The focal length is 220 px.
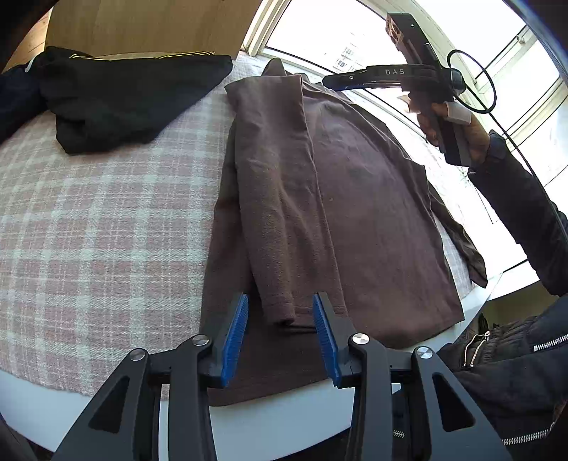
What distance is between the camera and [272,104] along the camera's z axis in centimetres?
24.6

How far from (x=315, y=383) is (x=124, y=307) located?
0.532 ft

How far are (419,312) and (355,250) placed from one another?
0.442 feet

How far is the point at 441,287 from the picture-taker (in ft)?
0.95

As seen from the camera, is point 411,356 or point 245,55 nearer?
point 411,356

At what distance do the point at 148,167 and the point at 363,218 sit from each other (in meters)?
0.26

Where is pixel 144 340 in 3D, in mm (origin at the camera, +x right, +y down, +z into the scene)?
(-95, 70, 117)

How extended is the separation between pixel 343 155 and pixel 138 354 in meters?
0.34

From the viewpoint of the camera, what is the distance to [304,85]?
389 mm

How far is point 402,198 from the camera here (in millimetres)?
347

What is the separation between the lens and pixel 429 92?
17.4 centimetres

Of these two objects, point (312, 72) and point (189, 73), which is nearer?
point (189, 73)

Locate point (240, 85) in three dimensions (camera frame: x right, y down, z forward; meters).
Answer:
(-0.059, -0.224, 0.253)

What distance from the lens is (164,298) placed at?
0.14m

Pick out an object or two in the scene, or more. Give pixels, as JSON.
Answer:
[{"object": "window", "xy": [444, 39]}, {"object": "bed", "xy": [89, 220]}]

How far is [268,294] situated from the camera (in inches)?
5.85

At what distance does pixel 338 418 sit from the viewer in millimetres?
144

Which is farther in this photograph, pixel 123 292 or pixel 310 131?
pixel 310 131
